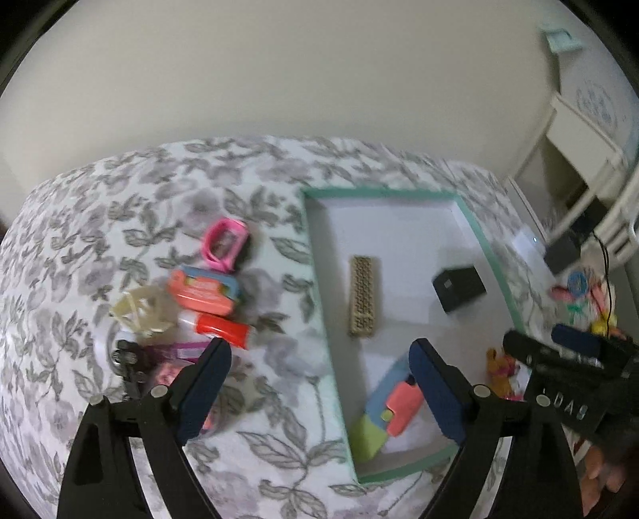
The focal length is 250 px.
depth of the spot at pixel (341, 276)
I'd say 25.1 cm.

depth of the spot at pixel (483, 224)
Around 32.8 cm.

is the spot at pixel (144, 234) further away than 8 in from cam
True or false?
true

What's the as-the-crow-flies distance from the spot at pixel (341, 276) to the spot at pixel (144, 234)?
Best guess: 25.3 cm.

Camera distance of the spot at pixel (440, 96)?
The camera is 32.1 cm from the spot at pixel (440, 96).

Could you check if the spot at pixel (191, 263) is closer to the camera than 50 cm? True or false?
true

